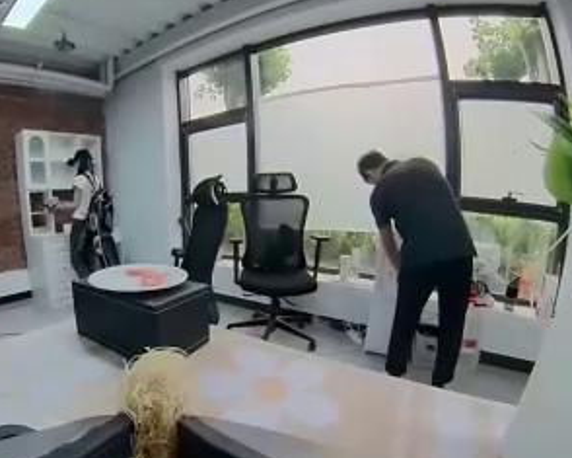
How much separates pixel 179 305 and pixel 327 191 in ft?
8.264

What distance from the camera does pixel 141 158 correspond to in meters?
3.140

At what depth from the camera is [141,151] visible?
123.22 inches

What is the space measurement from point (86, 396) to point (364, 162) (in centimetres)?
180.2

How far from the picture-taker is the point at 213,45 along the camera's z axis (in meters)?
2.706

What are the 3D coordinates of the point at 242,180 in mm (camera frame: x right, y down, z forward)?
(-426, -501, 3026)

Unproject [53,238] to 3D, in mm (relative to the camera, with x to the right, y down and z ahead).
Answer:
(-2177, 32, 2197)

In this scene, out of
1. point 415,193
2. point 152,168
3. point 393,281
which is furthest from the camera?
point 152,168

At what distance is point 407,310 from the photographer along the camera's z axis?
1.628 meters

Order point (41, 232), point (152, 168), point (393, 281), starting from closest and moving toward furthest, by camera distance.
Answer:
point (393, 281) < point (41, 232) < point (152, 168)

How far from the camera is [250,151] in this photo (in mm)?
2935

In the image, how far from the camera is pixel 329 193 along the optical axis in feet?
9.109

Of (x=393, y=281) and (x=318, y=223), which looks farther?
(x=318, y=223)

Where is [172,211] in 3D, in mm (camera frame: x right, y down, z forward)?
(-1248, -222, 3141)

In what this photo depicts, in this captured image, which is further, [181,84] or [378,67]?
[181,84]

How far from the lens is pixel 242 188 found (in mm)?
3030

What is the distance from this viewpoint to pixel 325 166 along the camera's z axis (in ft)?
9.062

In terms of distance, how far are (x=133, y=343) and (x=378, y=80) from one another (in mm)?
2777

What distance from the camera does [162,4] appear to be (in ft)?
7.423

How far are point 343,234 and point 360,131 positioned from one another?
2.914ft

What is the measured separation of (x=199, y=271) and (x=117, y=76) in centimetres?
308.5

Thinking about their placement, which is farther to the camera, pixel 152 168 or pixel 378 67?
pixel 152 168

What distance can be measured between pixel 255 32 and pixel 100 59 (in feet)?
6.316
